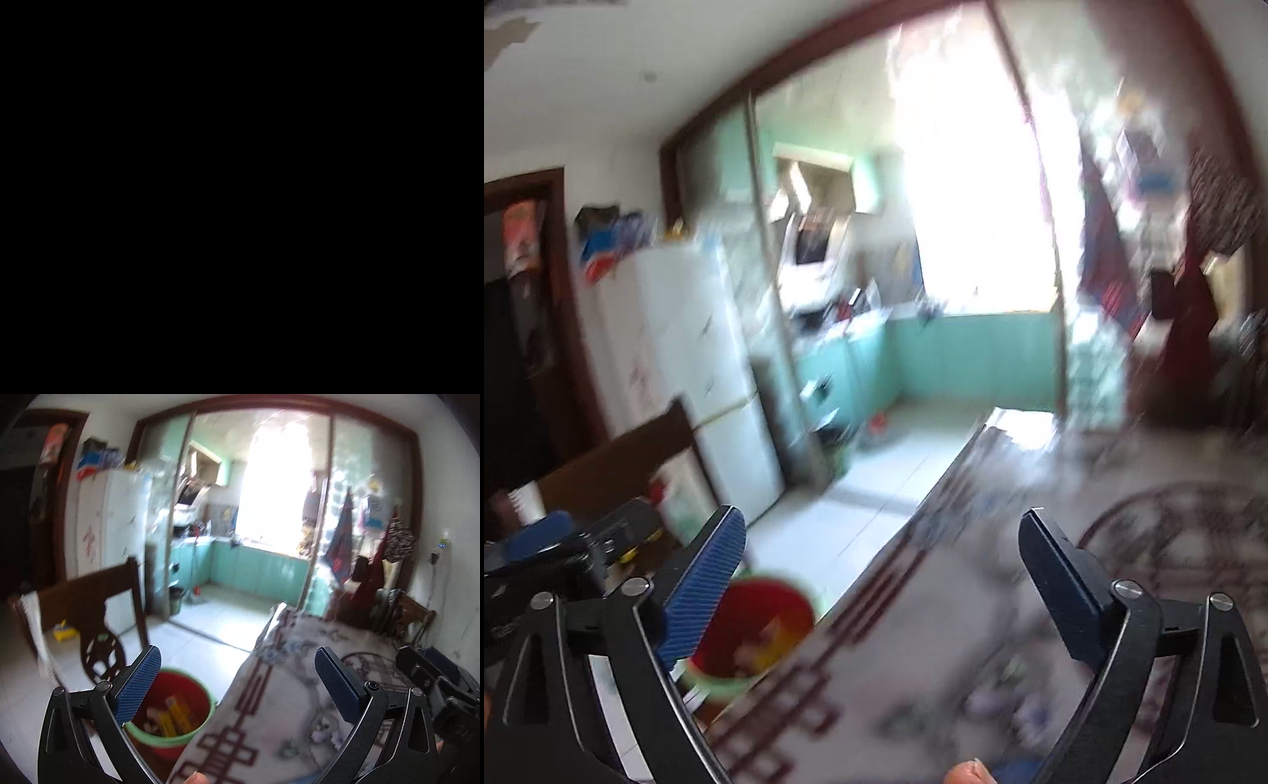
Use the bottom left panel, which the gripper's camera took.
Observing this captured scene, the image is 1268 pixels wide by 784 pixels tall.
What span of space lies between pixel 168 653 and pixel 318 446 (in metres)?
3.159

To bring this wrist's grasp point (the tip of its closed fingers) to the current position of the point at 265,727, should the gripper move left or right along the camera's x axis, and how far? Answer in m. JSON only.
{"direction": "right", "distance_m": 0.056}

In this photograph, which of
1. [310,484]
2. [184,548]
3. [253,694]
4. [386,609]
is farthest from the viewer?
[310,484]

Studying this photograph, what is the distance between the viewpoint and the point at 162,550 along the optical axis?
165.6 cm

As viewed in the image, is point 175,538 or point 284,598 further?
point 284,598

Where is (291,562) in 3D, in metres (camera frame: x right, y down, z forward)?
(0.805, -0.417, 2.620)

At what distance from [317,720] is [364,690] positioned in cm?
34.8

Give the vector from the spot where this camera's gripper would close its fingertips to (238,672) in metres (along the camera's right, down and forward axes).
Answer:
(0.006, 0.182, 0.329)

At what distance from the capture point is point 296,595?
2734 millimetres

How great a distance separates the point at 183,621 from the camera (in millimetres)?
1935

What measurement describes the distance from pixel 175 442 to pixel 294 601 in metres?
2.665

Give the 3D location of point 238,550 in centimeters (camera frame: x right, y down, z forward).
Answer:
(2.3, -63.6, 282.6)

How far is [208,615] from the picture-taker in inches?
85.01

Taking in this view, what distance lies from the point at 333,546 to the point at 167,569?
1448 mm

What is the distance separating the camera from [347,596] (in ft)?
3.779

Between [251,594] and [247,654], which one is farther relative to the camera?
[251,594]

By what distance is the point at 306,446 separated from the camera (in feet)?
6.409

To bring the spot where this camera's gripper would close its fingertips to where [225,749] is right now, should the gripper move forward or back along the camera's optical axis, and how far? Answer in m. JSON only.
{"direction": "forward", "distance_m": 0.099}

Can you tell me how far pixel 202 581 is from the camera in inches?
115.34

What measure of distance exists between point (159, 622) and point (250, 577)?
1.593m

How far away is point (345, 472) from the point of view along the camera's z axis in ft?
3.095

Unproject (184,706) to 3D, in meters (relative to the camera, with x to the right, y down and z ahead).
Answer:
(-0.159, 0.351, 0.466)

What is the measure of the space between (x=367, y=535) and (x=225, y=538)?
2508mm

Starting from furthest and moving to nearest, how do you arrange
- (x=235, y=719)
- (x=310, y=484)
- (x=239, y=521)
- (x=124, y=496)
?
(x=239, y=521) → (x=310, y=484) → (x=124, y=496) → (x=235, y=719)

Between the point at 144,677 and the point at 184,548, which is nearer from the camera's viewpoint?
the point at 144,677

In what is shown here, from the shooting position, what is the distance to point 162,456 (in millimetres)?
1373

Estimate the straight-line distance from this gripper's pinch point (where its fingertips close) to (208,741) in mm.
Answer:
261
